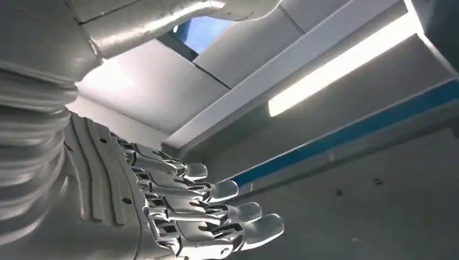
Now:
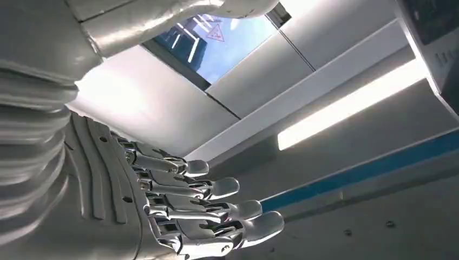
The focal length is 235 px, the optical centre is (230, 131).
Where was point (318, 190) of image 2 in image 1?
[309, 152]
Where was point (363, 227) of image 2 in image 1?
[353, 185]
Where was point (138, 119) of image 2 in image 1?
[126, 95]
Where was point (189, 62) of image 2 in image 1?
[175, 32]
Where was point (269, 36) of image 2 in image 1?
out of view
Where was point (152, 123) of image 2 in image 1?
[142, 98]
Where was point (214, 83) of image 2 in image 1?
[201, 52]
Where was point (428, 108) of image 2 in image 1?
[417, 66]
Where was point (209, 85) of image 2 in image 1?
[196, 55]
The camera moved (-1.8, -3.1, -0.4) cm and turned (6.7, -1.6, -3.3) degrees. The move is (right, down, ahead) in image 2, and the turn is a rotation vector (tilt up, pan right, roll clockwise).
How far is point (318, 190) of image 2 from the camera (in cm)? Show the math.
In image 1: (309, 152)
Lens distortion: small
Corrected for the turn = (309, 152) rotated by (-6.7, 1.6, 3.3) degrees = (316, 185)
Shift in y = 185 - 190 = -5 px, too small to triangulate
Depth ≈ 161.9 cm
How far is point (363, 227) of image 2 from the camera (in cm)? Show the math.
In image 1: (353, 185)
Lens distortion: small
Corrected for the turn = (353, 185) rotated by (-6.7, 1.6, 3.3) degrees = (362, 224)
Shift in y = 224 - 227 = -3 px, too small to triangulate
Depth ≈ 198.8 cm
